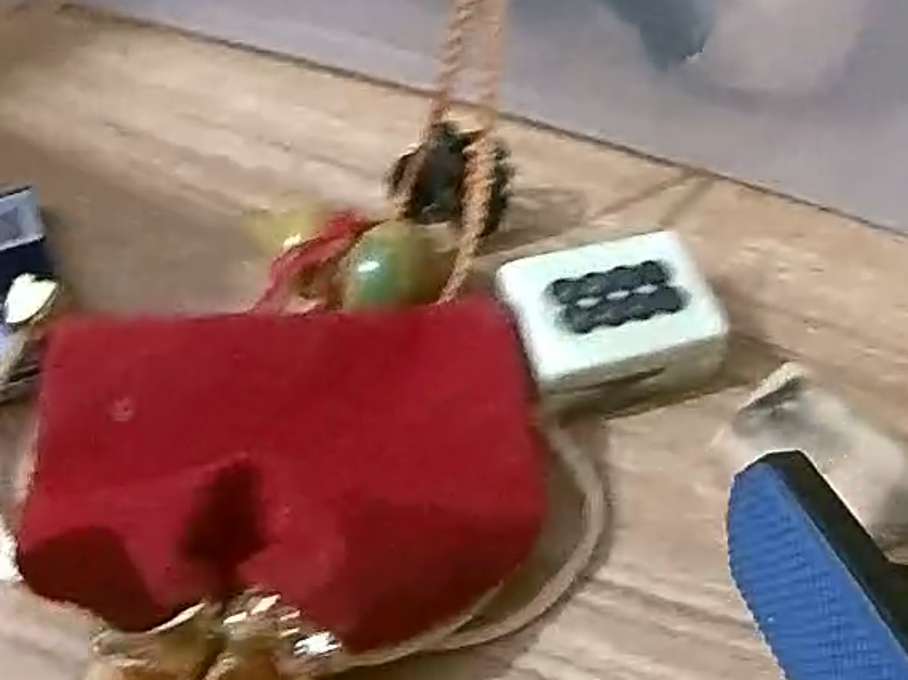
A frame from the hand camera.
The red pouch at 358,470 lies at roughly 133 mm from the camera.
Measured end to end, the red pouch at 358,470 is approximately 74 mm.
